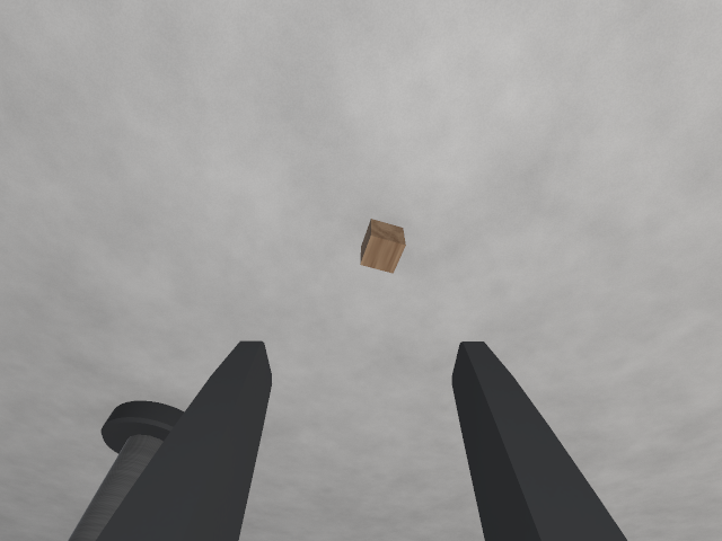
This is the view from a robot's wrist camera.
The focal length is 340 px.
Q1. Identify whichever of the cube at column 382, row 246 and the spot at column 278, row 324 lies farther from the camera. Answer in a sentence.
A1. Between the cube at column 382, row 246 and the spot at column 278, row 324, the greater distance from the camera belongs to the spot at column 278, row 324.

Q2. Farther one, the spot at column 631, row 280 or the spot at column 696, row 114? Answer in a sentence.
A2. When the spot at column 631, row 280 and the spot at column 696, row 114 are compared by camera distance, the farther is the spot at column 631, row 280.

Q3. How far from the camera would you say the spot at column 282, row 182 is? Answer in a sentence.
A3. The spot at column 282, row 182 has a depth from the camera of 0.195 m.

